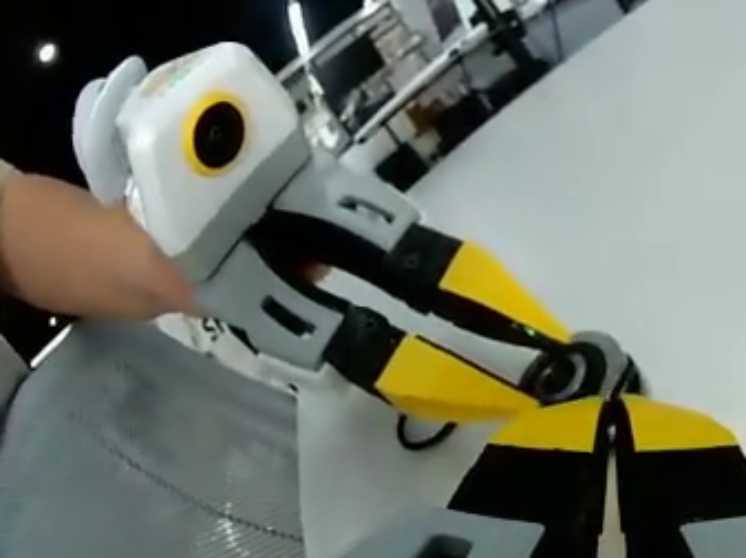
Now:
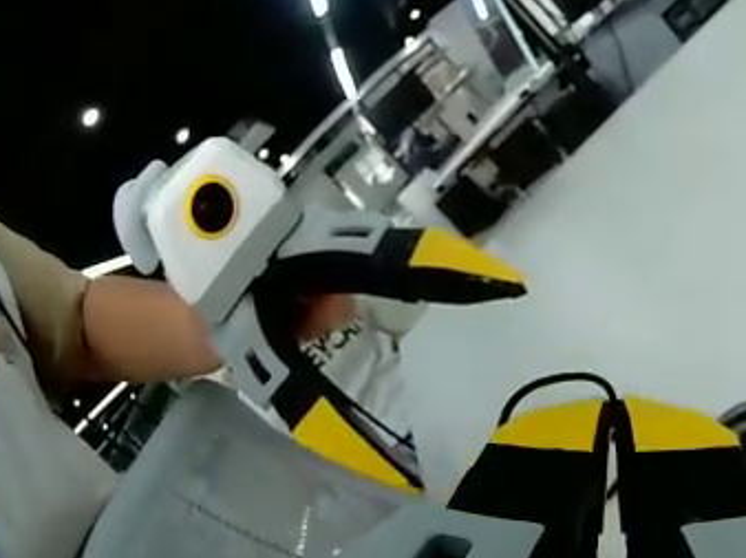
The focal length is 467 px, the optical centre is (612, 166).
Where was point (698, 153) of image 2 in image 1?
[608, 115]
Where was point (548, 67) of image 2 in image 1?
[481, 29]
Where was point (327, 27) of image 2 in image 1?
out of view
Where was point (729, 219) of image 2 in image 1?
[620, 175]
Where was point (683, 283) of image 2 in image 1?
[562, 233]
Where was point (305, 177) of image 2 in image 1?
hidden
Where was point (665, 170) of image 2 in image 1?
[574, 131]
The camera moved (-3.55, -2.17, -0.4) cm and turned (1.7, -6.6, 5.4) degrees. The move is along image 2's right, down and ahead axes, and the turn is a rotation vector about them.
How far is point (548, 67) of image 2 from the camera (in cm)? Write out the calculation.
In image 1: (481, 29)
Lens distortion: too large to triangulate
Estimated depth ≈ 69.4 cm
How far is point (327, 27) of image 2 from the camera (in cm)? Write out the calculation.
In image 1: out of view, so can't triangulate
Estimated depth ≈ 350.2 cm
